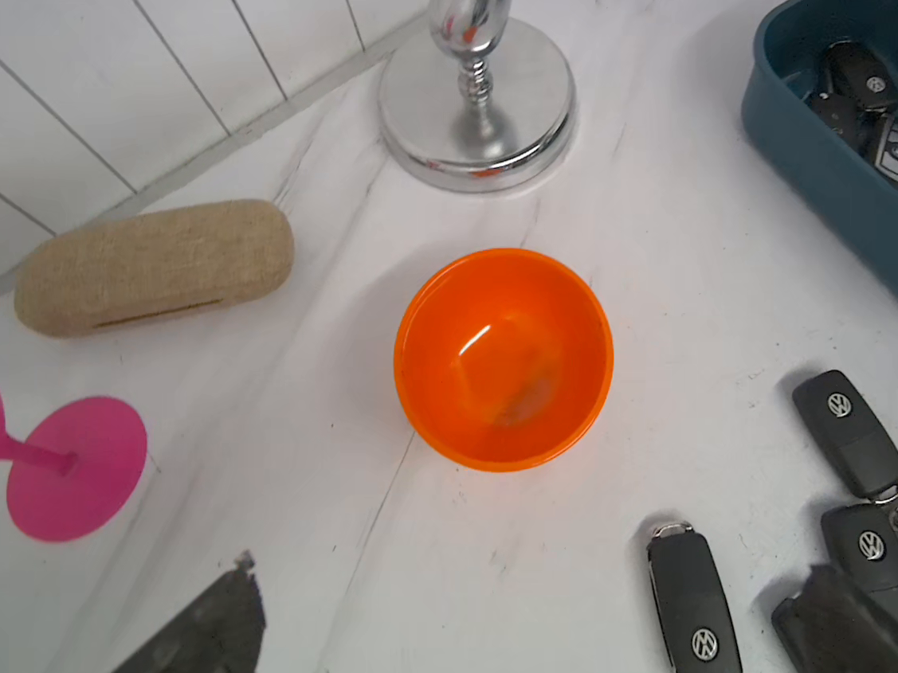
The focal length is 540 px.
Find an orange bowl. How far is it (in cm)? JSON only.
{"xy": [506, 355], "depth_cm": 31.3}
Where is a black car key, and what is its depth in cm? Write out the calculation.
Position in the image: (681, 568)
Edges: (658, 614), (725, 599)
Apparent size = √((725 − 658)² + (614 − 599)²) = 69 px
True size ≈ 3.3 cm
Depth = focal length × true size ÷ apparent size = 540 × 3.3 ÷ 69 = 25.8 cm
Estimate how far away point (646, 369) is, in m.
0.320
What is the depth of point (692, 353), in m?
0.325
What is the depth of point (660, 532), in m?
0.281
